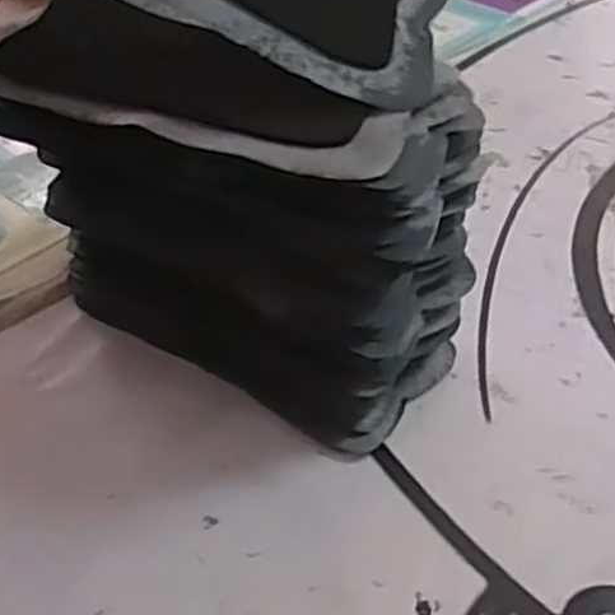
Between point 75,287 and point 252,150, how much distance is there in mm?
257

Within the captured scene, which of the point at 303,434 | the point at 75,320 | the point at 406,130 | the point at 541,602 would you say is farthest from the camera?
the point at 75,320

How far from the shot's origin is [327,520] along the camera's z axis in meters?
0.397

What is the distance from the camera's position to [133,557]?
389 millimetres

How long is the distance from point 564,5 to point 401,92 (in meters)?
0.590

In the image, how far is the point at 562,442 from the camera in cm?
42.8

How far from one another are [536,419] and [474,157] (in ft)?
0.497

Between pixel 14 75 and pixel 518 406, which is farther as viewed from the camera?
pixel 518 406

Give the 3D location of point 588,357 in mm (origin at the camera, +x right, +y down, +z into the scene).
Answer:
(161, 28, 469)

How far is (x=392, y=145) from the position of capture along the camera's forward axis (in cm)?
31.0

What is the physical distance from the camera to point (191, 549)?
39.0 cm

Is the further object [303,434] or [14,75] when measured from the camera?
[303,434]

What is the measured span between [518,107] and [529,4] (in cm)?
22.6

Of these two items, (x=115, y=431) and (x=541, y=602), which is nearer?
(x=541, y=602)

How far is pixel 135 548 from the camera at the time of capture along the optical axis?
393 mm

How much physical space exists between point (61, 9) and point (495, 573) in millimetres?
341

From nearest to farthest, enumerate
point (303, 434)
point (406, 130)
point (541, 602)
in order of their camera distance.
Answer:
point (406, 130), point (541, 602), point (303, 434)

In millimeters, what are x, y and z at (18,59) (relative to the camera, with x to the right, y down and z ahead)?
(-137, -118, 387)

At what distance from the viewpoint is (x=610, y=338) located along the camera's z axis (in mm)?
480

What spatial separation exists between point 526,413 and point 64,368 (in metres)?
0.263

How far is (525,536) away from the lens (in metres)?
0.386

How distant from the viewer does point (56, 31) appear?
0.398 m

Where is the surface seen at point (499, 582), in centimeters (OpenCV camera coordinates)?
(8.6, 12.3, 37.0)
